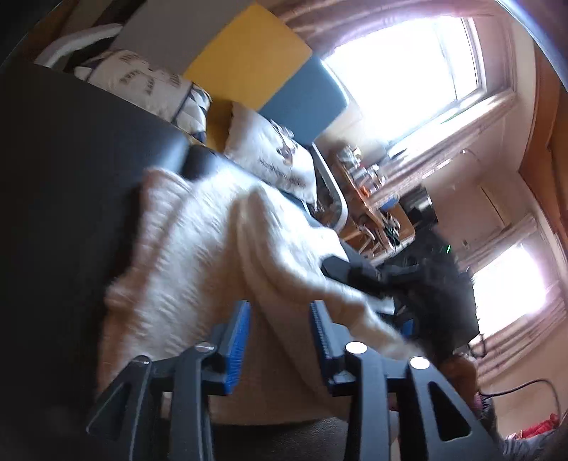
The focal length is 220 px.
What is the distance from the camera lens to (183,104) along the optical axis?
0.50 metres

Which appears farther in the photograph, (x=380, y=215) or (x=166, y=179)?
(x=380, y=215)

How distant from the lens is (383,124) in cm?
141.0

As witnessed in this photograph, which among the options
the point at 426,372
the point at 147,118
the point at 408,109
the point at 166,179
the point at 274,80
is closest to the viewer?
the point at 426,372

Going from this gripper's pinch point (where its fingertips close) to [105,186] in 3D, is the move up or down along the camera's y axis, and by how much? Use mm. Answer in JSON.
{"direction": "up", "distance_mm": 96}

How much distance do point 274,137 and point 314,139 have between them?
366 millimetres

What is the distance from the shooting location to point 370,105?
4.084 feet

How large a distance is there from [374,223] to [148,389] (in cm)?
181.1

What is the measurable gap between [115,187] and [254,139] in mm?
678

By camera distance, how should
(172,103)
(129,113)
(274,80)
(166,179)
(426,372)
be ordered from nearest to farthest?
(426,372) → (166,179) → (129,113) → (172,103) → (274,80)

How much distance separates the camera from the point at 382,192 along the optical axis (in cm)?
172.1

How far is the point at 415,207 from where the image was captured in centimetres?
229.3

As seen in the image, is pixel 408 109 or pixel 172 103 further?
pixel 408 109

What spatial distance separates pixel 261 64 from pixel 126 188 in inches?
33.92

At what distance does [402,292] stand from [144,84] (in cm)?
73.3

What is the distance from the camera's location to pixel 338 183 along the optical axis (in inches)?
60.19

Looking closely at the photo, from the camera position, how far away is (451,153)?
1.36 m

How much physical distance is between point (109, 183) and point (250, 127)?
2.323ft

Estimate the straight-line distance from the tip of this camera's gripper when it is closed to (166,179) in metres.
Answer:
0.14

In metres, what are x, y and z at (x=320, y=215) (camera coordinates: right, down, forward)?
(0.285, -0.234, 1.512)

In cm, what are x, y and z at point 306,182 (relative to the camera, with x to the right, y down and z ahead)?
(12.1, -30.5, 96.6)

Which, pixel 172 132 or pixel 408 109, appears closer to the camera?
pixel 172 132

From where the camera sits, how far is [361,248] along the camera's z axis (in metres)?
1.94

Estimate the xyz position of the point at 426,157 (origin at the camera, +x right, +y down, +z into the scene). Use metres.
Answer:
(1.249, -0.781, 1.442)

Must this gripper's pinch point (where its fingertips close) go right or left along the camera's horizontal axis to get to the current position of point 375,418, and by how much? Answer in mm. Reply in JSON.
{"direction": "right", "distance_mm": 27}

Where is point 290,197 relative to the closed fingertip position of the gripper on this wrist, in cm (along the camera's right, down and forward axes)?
(5.0, -26.6, 83.6)

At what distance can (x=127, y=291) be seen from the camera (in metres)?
0.11
